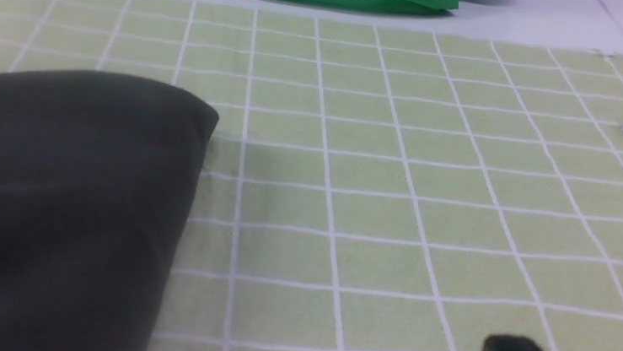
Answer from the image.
Q1. How far are pixel (x=330, y=214) and pixel (x=20, y=291) from each other?
1) 25.9 centimeters 2) 11.7 centimeters 3) 7.8 centimeters 4) 17.4 centimeters
A1. 4

Q2. How far are pixel (x=464, y=231) and pixel (x=350, y=108) from each other?
1) 9.4 centimeters 2) 13.4 centimeters
A2. 2

Q3. How far are pixel (x=614, y=48) and pixel (x=350, y=191) from each other?
1) 35.7 centimeters 2) 24.1 centimeters 3) 16.3 centimeters
A3. 1

Q4. Tell me how far into the scene pixel (x=330, y=214) sits, measured from the camera.
1) 40.3 centimeters 2) 56.9 centimeters
A4. 1

Q5. Camera distance of pixel (x=464, y=231)?
1) 23.4 centimeters 2) 40.8 centimeters
A5. 2

Q6. Of pixel (x=350, y=191) and pixel (x=20, y=291), which is a longer way from the camera?
1) pixel (x=20, y=291) 2) pixel (x=350, y=191)
A6. 2

